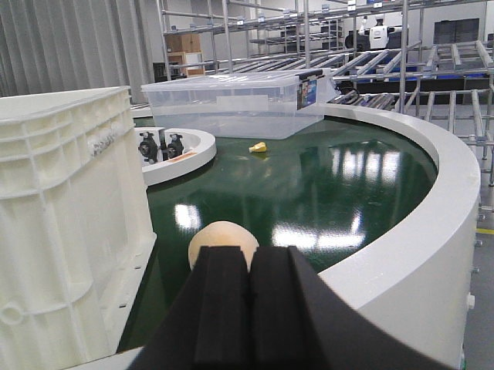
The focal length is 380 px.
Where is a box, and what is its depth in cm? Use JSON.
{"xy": [258, 104], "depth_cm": 123.8}
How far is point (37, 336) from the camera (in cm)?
28.6
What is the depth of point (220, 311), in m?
0.085
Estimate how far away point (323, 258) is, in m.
0.450
